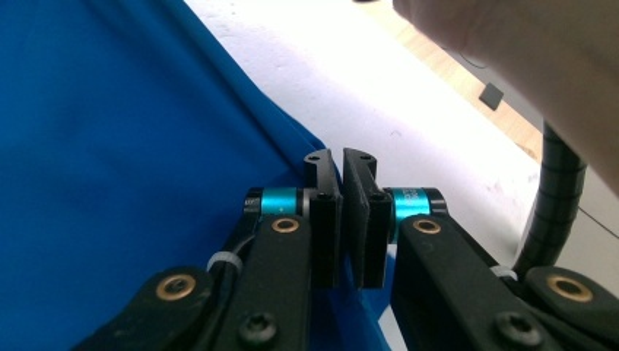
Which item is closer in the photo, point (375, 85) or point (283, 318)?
point (283, 318)

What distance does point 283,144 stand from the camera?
15.8 cm

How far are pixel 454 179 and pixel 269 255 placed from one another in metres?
0.175

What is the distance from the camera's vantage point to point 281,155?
160 mm

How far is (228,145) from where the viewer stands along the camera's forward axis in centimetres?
14.8

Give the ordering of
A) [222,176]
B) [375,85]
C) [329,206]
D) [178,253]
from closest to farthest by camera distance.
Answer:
1. [329,206]
2. [178,253]
3. [222,176]
4. [375,85]

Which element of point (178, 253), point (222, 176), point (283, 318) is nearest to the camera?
point (283, 318)

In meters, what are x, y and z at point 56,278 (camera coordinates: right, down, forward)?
(-0.073, 0.030, 0.091)

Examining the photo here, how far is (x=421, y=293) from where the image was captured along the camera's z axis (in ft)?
0.212

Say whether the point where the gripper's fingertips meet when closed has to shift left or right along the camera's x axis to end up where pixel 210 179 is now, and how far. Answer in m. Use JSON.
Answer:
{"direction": "left", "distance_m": 0.051}

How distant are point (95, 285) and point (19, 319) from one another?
17mm

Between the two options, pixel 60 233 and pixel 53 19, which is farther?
pixel 53 19

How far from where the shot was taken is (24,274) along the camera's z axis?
0.088 meters

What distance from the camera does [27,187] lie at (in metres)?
0.097

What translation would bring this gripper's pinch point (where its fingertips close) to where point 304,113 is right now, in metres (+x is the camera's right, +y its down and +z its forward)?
(-0.013, -0.038, 0.074)

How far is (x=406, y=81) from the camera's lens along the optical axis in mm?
251

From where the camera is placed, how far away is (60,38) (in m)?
0.139

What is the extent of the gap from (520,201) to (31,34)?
0.289 m

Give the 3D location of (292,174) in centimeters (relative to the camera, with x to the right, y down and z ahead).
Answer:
(-0.8, 0.0, 15.6)

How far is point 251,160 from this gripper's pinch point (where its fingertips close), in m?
0.054

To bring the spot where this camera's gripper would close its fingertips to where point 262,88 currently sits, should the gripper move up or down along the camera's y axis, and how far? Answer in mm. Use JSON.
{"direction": "up", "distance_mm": 52}

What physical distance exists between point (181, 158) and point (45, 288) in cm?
6.1

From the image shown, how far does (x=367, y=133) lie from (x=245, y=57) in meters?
0.088

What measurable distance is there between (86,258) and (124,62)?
9.7 centimetres

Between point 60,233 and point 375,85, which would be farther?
point 375,85

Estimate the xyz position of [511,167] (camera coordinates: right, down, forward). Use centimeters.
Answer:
(15.3, -0.6, 23.9)

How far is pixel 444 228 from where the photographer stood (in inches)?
2.85
